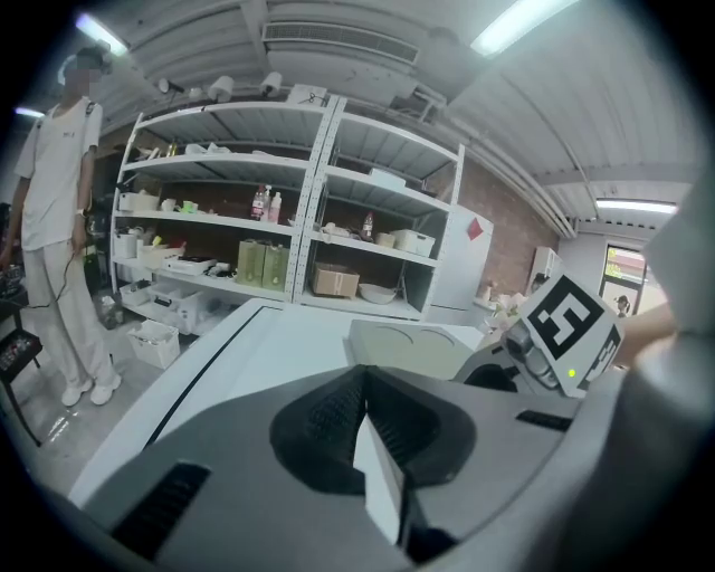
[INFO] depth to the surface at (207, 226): 1327mm
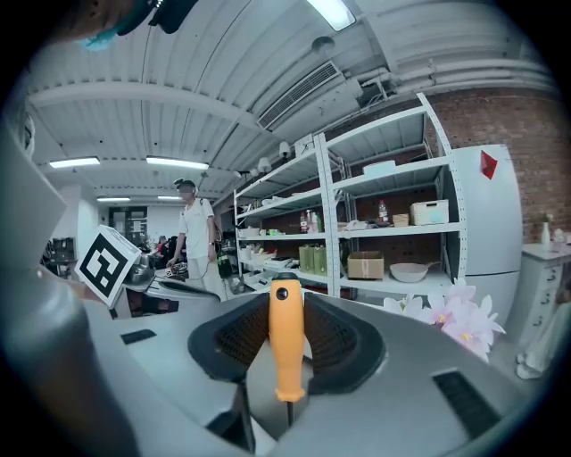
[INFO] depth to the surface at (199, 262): 1378mm
